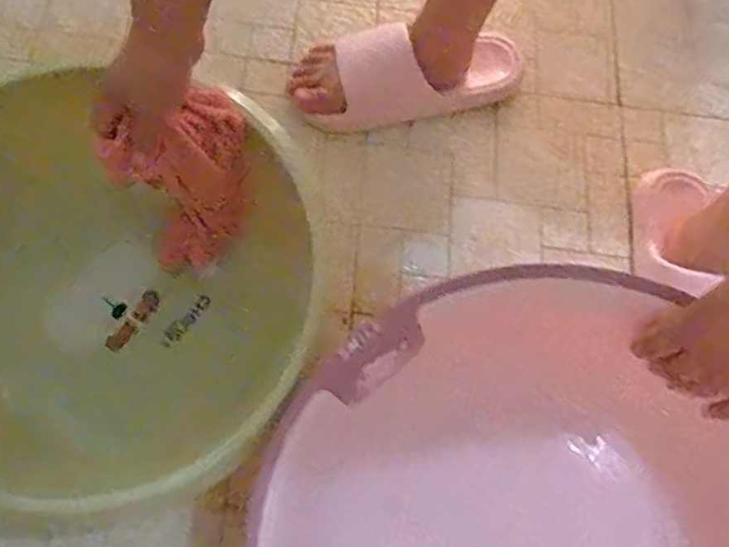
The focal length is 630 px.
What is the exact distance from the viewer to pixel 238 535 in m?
0.549

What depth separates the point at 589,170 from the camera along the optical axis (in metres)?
0.751

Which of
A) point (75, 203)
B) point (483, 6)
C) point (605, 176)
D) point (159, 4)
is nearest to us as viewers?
point (159, 4)

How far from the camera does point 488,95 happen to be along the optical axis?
2.496ft

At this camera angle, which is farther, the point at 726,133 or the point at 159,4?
the point at 726,133

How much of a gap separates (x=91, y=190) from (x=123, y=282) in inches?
3.73

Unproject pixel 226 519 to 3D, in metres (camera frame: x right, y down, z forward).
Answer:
(-0.125, 0.221, 0.554)

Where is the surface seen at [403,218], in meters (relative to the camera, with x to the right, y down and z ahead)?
(0.039, -0.060, 0.692)

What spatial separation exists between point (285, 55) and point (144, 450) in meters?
0.483

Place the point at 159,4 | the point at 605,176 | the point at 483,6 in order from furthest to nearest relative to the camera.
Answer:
the point at 605,176
the point at 483,6
the point at 159,4

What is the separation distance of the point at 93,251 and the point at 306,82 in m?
0.293

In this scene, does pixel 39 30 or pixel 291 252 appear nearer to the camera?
pixel 291 252

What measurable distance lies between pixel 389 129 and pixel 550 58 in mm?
237

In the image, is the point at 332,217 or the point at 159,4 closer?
the point at 159,4

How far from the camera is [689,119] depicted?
2.634ft

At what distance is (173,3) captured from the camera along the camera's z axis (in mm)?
407

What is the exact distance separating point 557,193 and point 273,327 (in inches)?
13.91

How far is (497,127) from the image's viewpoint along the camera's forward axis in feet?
2.493

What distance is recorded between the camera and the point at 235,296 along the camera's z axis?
639mm

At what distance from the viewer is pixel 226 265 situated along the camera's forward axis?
0.638 m

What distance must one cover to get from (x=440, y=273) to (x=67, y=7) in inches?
22.83

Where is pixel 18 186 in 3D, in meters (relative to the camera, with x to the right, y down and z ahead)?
(-0.312, -0.079, 0.534)

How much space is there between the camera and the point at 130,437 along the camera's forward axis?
0.575 metres
